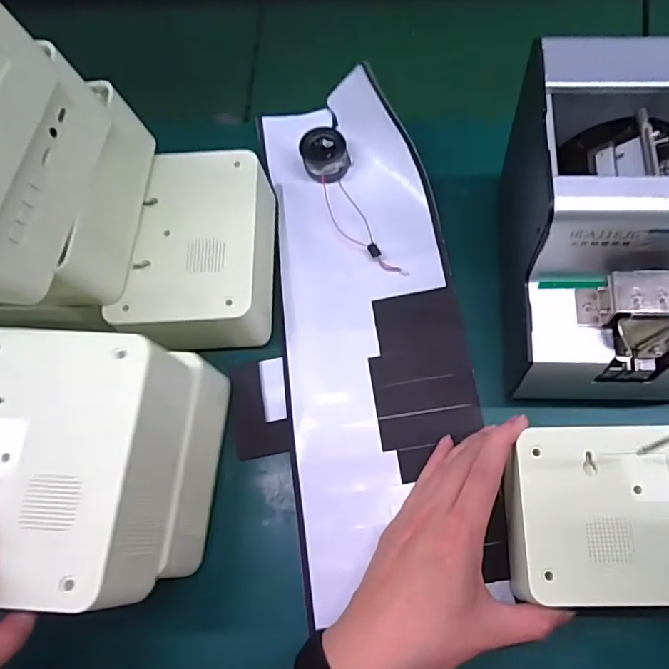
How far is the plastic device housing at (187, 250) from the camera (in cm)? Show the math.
Edges: (189, 152), (189, 351)
True span: about 15.1 cm
Span in pixels = 351 - 152 = 199 px
Focal length: about 520 px
Depth = focal length * true span / span in pixels = 520 * 15.1 / 199 = 39.5 cm
